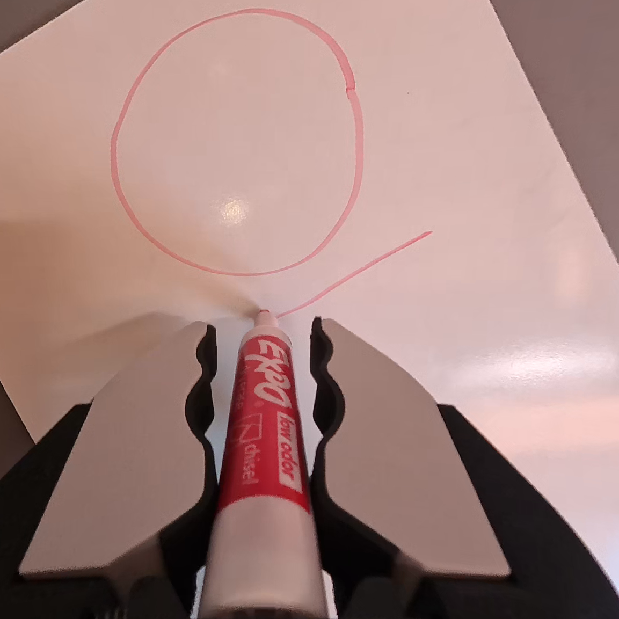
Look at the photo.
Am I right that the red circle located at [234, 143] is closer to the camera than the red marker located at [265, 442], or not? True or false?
False.

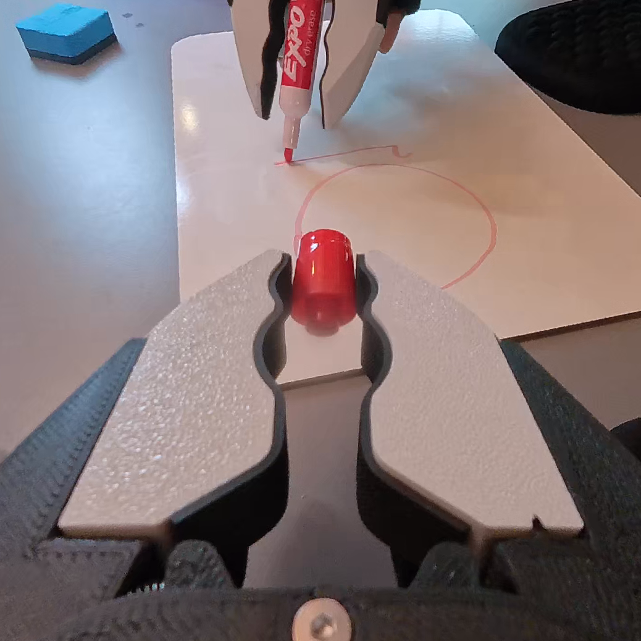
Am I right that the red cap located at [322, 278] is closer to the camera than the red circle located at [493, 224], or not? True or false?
True.

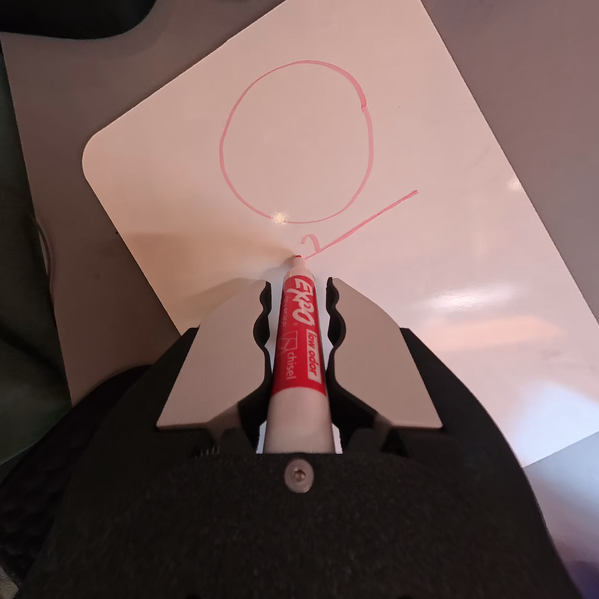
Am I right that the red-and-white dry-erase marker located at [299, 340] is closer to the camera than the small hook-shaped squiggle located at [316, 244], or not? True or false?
True.

